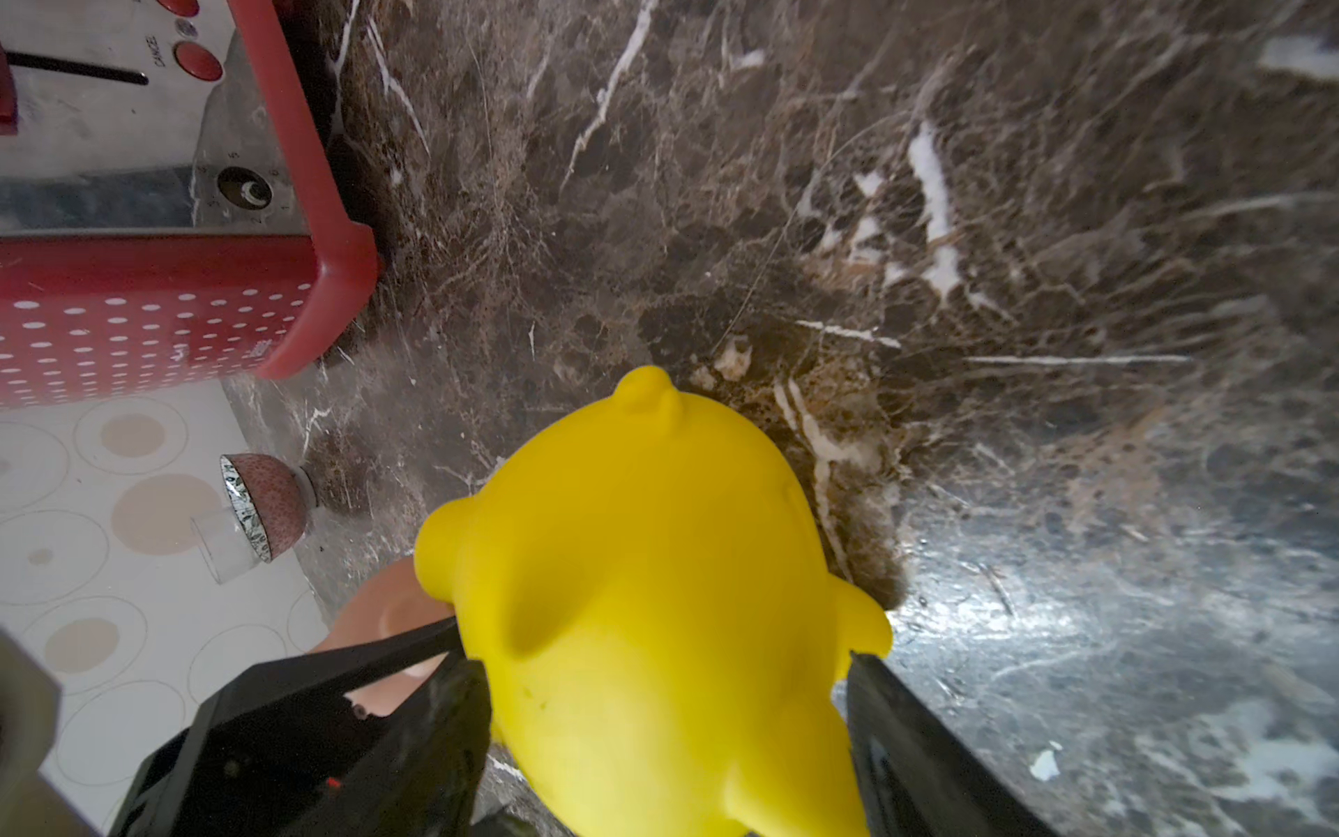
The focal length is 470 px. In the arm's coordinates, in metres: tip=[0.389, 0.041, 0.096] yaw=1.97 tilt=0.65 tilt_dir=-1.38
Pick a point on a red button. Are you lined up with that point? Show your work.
Red button: at (197, 59)
Where the gripper would land if lowered vertically: (692, 657)
Error right in the picture ~ -0.294 m
Error up in the picture ~ 0.154 m
Picture right, in the arm's axes = (cos(yaw), sin(yaw)) = (cos(1.97), sin(1.97)) = (-0.389, 0.921)
Picture up, in the arm's axes = (-sin(yaw), cos(yaw)) = (-0.921, -0.389)
Move = error right * picture right + error up * picture up = -0.294 * (-0.389, 0.921) + 0.154 * (-0.921, -0.389) = (-0.027, -0.331) m
Goal = tip + move = (0.389, 0.041) + (-0.027, -0.331) = (0.362, -0.290) m
Length of the move = sqrt((-0.027)**2 + (-0.331)**2) = 0.332 m
Lined up (within 0.02 m)? 0.332 >= 0.02, so no
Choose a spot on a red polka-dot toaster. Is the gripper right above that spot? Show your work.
Red polka-dot toaster: at (188, 259)
Where the gripper would land if lowered vertically: (692, 657)
Error right in the picture ~ -0.269 m
Error up in the picture ~ 0.070 m
Picture right, in the arm's axes = (cos(yaw), sin(yaw)) = (cos(1.97), sin(1.97)) = (-0.389, 0.921)
Picture up, in the arm's axes = (-sin(yaw), cos(yaw)) = (-0.921, -0.389)
Move = error right * picture right + error up * picture up = -0.269 * (-0.389, 0.921) + 0.070 * (-0.921, -0.389) = (0.040, -0.275) m
Goal = tip + move = (0.389, 0.041) + (0.040, -0.275) = (0.429, -0.234) m
Length of the move = sqrt(0.040**2 + (-0.275)**2) = 0.278 m
Lined up (within 0.02 m)? 0.278 >= 0.02, so no
